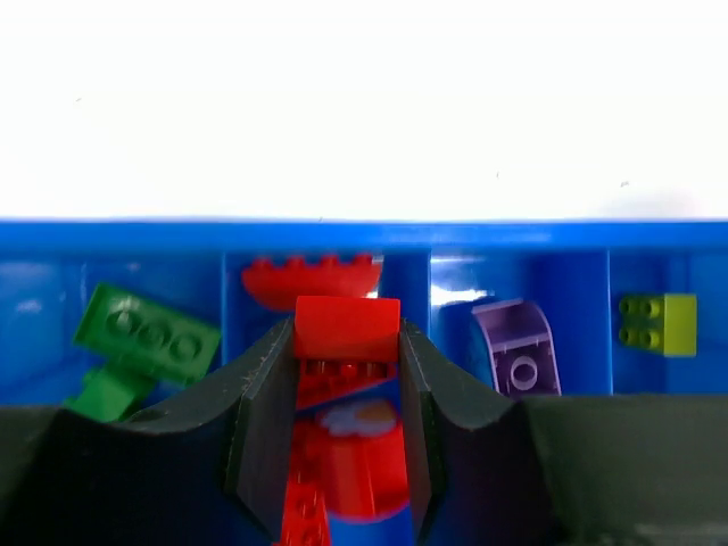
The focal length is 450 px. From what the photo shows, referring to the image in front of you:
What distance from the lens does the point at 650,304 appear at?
0.759 feet

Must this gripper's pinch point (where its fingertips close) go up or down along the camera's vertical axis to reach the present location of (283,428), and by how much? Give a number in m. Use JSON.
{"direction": "down", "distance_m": 0.020}

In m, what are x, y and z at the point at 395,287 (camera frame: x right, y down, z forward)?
(0.013, 0.007, 0.222)

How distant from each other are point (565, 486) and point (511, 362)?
7.31 inches

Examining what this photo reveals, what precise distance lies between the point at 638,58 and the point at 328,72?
0.614ft

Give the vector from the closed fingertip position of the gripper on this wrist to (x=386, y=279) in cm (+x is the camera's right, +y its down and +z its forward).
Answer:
(1.6, -1.6, 8.0)

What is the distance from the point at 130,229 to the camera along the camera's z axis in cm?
14.8

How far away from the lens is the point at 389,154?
24.4cm

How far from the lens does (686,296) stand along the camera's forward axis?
22.9 centimetres

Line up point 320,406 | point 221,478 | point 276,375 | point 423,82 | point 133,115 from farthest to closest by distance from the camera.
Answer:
point 423,82
point 133,115
point 320,406
point 276,375
point 221,478

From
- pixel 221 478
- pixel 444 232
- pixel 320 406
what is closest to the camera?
pixel 221 478

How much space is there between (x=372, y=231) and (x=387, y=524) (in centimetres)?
16.7

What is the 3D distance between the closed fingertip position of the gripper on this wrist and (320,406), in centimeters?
6.9

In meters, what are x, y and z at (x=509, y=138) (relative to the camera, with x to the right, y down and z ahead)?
(0.080, -0.077, 0.253)

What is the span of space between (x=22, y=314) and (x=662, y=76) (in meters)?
0.355

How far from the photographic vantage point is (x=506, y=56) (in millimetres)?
254

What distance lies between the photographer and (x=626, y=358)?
254mm

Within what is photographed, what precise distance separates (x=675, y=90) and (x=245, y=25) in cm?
25.5

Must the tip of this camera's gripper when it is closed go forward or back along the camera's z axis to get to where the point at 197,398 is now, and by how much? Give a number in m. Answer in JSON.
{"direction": "back", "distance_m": 0.067}

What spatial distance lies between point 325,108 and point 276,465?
191mm

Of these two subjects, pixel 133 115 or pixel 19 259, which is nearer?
pixel 19 259

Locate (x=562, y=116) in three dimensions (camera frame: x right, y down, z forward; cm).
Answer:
(11.3, -9.2, 25.8)

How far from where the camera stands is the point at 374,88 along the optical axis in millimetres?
243

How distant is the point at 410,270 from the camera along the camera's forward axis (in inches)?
8.19

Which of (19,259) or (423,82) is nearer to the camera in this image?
(19,259)

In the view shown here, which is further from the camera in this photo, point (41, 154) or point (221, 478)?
point (41, 154)

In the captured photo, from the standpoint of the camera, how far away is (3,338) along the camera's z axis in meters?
0.163
